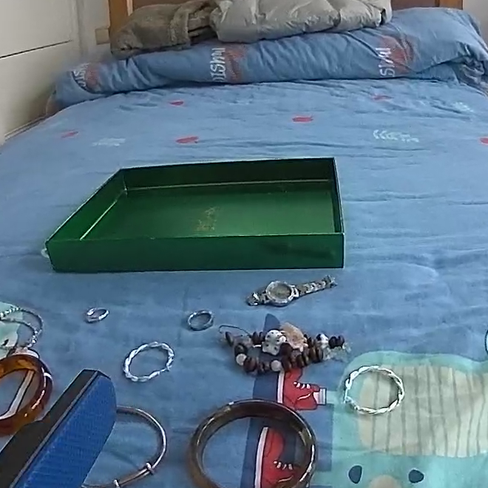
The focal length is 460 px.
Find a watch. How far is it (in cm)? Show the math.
Position in the image: (276, 292)
Opposite edges: (249, 296), (325, 289)
Apparent size = √((325 − 249)² + (296 − 289)²) = 76 px
Physical size ≈ 6.4 cm
Distance from the camera = focal length × physical size / apparent size = 460 × 6.4 / 76 = 38.7 cm
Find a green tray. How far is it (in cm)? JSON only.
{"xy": [231, 215], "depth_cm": 51.6}
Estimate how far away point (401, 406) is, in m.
0.274
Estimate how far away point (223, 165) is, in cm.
59.2
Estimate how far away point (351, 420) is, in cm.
26.8
